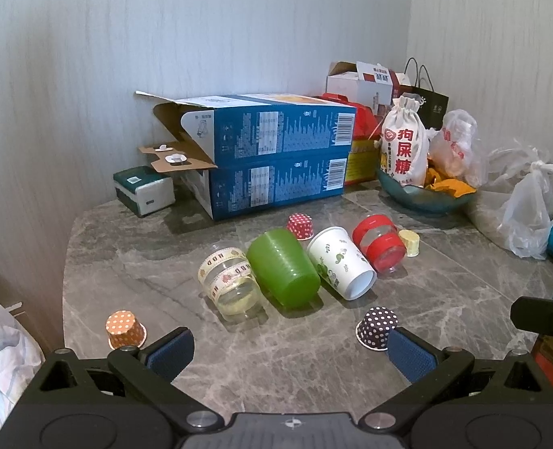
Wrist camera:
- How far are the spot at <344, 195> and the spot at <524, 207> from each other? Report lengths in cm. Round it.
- Looks like 42cm.
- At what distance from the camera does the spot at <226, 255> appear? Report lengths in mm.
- 339mm, roughly.
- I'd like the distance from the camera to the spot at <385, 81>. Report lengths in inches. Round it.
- The camera is 31in from the spot at <385, 81>.
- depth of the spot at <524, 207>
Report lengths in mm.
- Estimated at 490mm.
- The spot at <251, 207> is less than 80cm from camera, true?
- Yes
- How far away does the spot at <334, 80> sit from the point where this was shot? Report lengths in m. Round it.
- It's roughly 0.81m from the lens.
